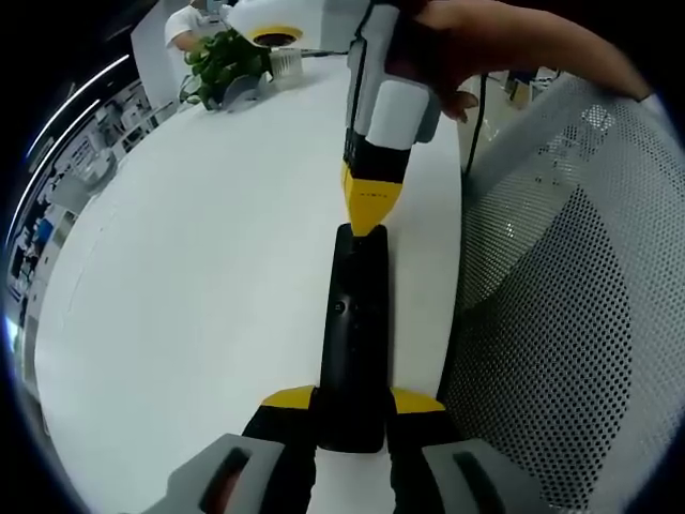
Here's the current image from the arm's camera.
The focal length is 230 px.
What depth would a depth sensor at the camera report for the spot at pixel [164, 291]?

Approximately 15.8 cm.

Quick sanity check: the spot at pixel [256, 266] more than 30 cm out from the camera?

Nope

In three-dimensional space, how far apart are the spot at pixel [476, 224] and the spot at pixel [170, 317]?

My estimate is 28.9 cm.

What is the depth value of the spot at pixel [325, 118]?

That's 29.9 cm.

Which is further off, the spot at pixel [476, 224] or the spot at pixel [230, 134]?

The spot at pixel [230, 134], by depth.

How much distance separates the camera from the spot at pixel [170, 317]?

Somewhere near 14.6 cm.

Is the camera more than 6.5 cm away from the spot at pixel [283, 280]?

Yep

